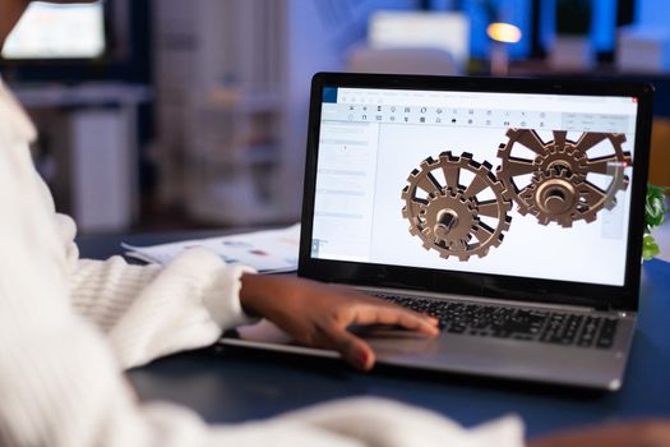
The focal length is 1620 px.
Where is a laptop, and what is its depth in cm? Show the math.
Pixel: (480, 219)
Opposite edges: (308, 169), (637, 265)
Span in the image = √((637 − 308)² + (265 − 169)²) = 343 px
Physical span ≈ 37.4 cm
Depth = focal length × physical span / span in the image = 1620 × 37.4 / 343 = 176.6 cm
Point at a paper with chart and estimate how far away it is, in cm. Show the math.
Pixel: (235, 249)
Opposite edges: (125, 253), (297, 248)
Span in the image = √((297 − 125)² + (253 − 248)²) = 172 px
Physical span ≈ 22.0 cm
Depth = focal length × physical span / span in the image = 1620 × 22.0 / 172 = 207.2 cm
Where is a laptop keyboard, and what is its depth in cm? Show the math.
Pixel: (516, 322)
Opposite edges: (375, 294), (613, 335)
Span in the image = √((613 − 375)² + (335 − 294)²) = 242 px
Physical span ≈ 24.6 cm
Depth = focal length × physical span / span in the image = 1620 × 24.6 / 242 = 164.7 cm
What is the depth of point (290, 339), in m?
1.627
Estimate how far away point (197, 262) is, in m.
1.646
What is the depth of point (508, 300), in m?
1.753
